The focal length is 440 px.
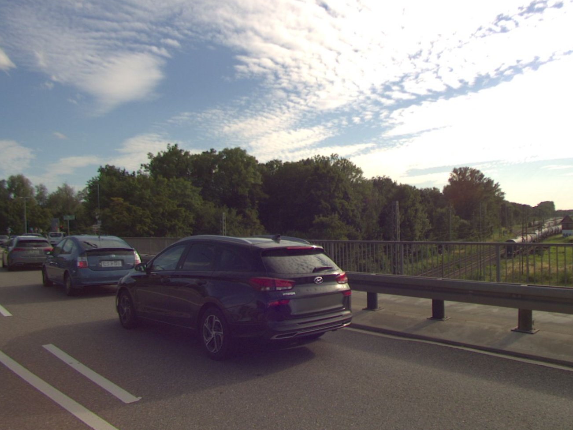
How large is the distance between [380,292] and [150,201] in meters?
59.7

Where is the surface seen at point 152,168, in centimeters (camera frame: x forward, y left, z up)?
(8193, 2414, 819)

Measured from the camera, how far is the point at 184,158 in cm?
8003

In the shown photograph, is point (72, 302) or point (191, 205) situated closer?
point (72, 302)

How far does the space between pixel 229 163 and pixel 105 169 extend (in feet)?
70.9

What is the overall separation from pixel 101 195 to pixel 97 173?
61.0 ft

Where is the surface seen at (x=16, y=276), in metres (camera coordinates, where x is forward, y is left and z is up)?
(17.64, 10.33, -2.30)

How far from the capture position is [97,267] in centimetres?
1088

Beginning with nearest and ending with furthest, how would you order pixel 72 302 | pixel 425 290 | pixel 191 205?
pixel 425 290 < pixel 72 302 < pixel 191 205

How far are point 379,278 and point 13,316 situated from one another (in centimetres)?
688

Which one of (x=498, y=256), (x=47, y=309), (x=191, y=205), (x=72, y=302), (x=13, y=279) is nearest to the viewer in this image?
(x=498, y=256)

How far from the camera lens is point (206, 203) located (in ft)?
236

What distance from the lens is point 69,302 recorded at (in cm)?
1043

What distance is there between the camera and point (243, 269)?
5091mm

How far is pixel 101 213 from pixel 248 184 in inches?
934

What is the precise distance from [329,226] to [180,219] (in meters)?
20.7

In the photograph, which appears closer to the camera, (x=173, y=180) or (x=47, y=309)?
(x=47, y=309)

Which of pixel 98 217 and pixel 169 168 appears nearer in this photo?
pixel 98 217

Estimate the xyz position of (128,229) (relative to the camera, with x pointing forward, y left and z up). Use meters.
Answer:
(57.07, 19.86, -1.78)

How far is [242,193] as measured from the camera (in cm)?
7751

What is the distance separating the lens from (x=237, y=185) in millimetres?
78901

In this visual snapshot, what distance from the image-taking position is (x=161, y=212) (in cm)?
5900

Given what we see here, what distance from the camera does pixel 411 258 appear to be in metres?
10.2
